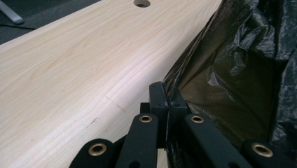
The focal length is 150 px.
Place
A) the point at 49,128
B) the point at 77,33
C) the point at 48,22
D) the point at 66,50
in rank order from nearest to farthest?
1. the point at 49,128
2. the point at 66,50
3. the point at 77,33
4. the point at 48,22

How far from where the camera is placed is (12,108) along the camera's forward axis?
0.235 metres

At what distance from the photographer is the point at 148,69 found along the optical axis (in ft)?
1.009

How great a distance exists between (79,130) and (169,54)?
23.1 cm

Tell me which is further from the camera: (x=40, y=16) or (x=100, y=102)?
(x=40, y=16)

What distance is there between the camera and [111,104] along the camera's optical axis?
10.17 inches

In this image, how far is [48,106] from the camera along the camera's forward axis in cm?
24.3

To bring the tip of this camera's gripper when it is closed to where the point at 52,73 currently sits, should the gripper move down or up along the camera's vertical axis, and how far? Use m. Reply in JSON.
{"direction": "up", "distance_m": 0.025}

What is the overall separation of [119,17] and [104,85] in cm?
21.0

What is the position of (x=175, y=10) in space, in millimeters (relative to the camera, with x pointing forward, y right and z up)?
(441, 83, 215)

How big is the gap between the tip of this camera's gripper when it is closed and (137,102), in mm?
157

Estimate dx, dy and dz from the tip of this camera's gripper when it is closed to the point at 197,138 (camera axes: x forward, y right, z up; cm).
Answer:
(-5.5, 0.8, -1.4)

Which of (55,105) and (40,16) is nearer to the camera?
(55,105)

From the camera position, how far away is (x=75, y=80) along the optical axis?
27.6cm

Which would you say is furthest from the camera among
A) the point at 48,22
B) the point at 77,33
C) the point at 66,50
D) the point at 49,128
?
the point at 48,22

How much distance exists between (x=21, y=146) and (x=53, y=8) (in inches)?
65.06

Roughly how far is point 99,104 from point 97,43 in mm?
149

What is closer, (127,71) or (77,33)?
(127,71)

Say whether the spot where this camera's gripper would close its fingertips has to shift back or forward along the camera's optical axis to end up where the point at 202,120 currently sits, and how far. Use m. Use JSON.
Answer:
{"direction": "back", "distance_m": 0.045}

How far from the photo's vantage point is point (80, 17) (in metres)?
0.377

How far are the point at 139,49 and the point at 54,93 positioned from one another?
0.187 meters

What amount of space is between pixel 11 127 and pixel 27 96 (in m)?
0.051

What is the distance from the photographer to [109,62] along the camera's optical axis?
0.306 meters

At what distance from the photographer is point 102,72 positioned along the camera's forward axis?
0.290 metres

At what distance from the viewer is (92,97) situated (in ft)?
0.854

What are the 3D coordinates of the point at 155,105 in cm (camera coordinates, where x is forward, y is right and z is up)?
(8.0, 0.4, -1.2)

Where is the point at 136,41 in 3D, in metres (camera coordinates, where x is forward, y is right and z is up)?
(0.348, -0.026, 0.096)
